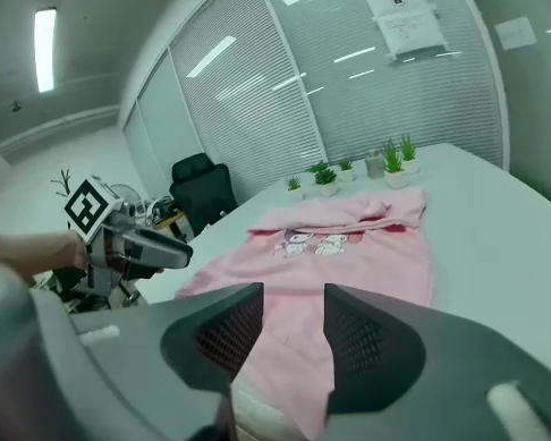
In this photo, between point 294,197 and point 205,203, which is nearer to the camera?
point 294,197

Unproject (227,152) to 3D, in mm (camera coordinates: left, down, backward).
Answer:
(424, -579, -1391)

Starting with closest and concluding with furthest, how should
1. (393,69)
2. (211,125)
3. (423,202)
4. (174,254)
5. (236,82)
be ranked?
1. (174,254)
2. (423,202)
3. (393,69)
4. (236,82)
5. (211,125)

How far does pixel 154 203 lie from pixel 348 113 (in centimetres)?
167.2

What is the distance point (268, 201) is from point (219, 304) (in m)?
0.675

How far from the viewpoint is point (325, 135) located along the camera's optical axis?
36.90 inches

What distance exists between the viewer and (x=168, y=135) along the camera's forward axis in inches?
67.09

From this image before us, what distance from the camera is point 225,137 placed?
4.335ft

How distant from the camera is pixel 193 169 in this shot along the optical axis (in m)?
1.305

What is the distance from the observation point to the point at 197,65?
1.066 m

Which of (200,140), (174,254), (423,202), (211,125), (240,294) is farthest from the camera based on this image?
(200,140)

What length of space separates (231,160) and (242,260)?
125.4 cm

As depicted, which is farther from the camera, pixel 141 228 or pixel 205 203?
pixel 205 203

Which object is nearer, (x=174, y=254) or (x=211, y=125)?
(x=174, y=254)

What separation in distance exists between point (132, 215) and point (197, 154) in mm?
1237

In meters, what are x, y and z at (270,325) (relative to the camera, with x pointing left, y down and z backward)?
(0.008, 0.130, -0.197)

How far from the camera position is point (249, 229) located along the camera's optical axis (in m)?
0.458

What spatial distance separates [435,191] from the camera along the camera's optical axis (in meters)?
0.302

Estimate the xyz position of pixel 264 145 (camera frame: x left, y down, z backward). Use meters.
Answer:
(0.085, -0.546, -1.182)

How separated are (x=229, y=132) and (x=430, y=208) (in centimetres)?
139.9

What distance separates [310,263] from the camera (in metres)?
0.279

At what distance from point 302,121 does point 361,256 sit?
3.221 ft

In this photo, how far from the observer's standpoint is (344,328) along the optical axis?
87mm
